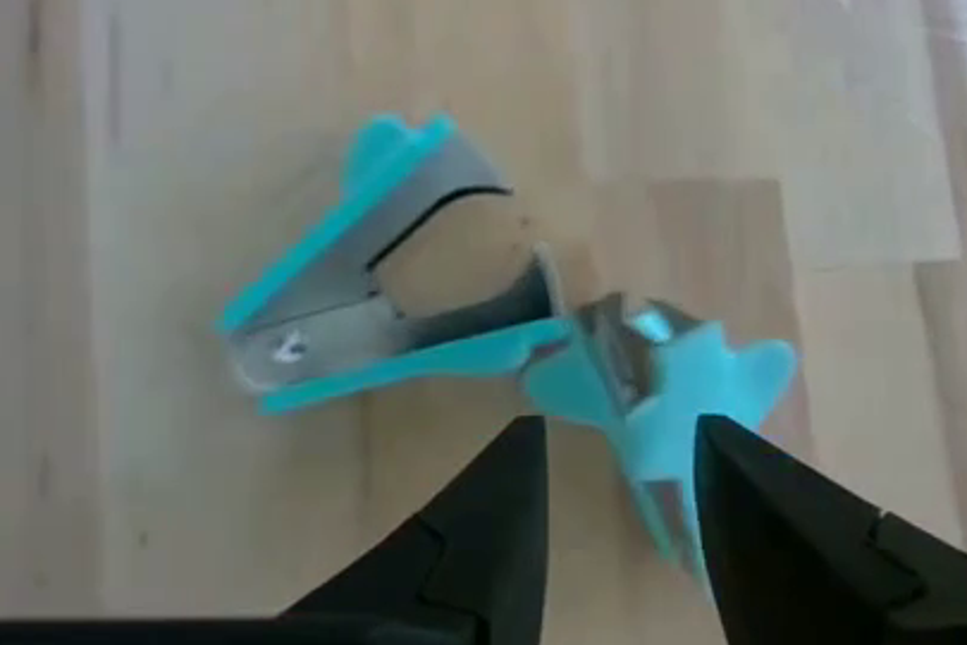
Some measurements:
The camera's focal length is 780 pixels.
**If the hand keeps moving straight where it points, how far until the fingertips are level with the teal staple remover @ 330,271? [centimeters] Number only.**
3.4

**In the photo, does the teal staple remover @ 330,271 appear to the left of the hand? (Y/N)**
Y.

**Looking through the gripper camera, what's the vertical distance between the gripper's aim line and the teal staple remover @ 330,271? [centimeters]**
1.8 up

